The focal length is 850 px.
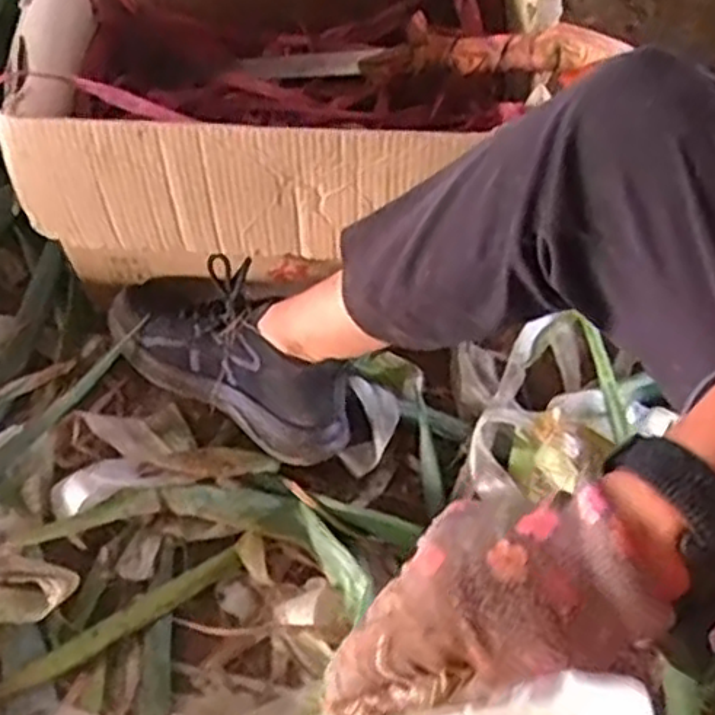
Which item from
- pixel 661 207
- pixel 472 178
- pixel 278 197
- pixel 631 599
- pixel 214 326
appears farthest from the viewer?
pixel 214 326

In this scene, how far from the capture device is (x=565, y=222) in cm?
48.7

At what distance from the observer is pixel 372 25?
2.812ft

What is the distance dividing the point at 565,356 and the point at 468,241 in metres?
0.299

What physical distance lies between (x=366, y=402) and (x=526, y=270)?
279 millimetres

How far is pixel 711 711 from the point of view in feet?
2.082

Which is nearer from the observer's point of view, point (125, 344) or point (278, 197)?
point (278, 197)

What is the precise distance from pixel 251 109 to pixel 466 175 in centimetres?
32.0

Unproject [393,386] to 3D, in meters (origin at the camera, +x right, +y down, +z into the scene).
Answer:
(0.034, 0.027, 0.806)

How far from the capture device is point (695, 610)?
336 millimetres

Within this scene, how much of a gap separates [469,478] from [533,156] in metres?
0.316

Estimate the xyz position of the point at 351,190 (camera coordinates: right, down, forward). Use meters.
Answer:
(-0.005, -0.131, 0.655)

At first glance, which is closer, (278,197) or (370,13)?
(278,197)

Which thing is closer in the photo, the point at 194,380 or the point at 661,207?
the point at 661,207

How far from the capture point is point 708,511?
0.316 meters

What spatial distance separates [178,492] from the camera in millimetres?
739

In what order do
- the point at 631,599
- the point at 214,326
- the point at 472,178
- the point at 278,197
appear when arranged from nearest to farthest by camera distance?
the point at 631,599 → the point at 472,178 → the point at 278,197 → the point at 214,326

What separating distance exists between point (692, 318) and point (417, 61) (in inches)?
15.96

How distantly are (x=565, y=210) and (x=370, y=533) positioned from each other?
0.344m

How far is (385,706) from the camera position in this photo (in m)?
0.339

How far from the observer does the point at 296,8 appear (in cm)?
86.1

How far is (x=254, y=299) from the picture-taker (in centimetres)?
79.6

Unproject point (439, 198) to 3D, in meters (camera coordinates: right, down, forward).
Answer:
(0.057, -0.110, 0.582)
